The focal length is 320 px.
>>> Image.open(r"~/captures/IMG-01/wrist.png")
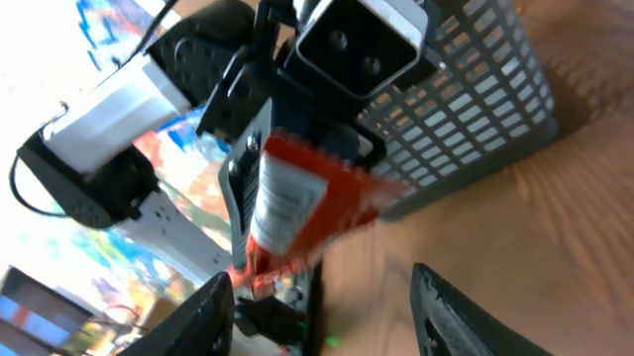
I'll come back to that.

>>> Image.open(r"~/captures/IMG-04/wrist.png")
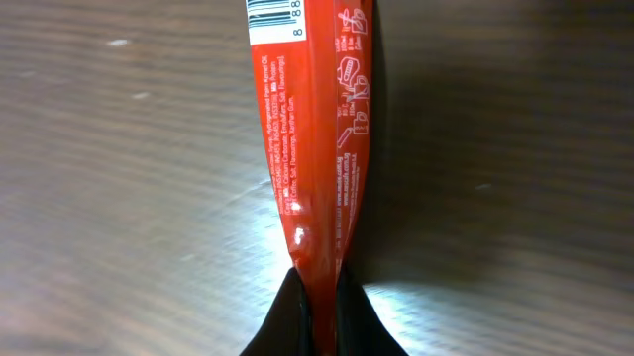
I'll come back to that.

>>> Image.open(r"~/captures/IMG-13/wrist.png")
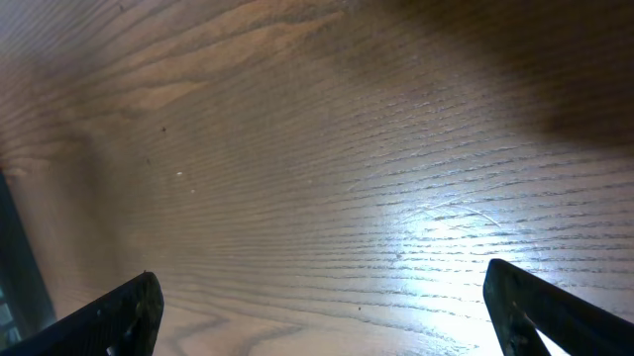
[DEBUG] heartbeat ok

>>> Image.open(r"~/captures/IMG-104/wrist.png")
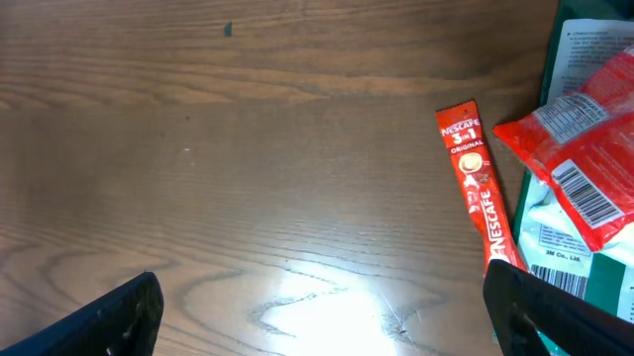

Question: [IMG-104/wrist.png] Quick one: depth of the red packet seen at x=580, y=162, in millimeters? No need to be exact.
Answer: ~207 mm

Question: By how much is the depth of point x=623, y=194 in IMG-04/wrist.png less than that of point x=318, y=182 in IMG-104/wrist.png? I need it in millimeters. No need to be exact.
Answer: 240 mm

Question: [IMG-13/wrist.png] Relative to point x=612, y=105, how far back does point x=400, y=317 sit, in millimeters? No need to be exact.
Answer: ~67 mm

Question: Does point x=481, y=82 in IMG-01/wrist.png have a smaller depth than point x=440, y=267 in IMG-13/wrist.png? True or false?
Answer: false

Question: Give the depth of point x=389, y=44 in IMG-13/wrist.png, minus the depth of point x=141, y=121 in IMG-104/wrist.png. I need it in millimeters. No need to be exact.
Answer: -226 mm

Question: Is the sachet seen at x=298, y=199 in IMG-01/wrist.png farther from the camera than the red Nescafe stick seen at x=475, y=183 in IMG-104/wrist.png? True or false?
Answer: false

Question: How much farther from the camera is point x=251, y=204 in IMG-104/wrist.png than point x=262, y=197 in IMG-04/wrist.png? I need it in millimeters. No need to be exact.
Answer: 233 mm

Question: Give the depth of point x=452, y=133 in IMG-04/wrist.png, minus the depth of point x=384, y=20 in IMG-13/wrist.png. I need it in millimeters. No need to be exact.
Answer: -66 mm

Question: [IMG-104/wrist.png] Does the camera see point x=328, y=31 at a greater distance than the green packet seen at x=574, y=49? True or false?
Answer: true

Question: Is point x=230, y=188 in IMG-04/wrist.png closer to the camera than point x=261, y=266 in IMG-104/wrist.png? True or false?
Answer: true

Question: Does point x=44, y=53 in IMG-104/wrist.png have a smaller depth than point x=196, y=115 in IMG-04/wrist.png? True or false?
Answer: false

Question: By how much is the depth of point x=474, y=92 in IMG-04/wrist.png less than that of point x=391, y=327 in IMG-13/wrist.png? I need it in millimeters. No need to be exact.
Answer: 111 mm

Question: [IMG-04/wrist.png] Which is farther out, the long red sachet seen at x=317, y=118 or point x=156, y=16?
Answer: point x=156, y=16

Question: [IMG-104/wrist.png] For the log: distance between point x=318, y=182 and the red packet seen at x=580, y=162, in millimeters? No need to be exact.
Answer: ~201 mm

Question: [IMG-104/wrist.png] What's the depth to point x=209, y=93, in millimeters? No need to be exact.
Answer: ~351 mm

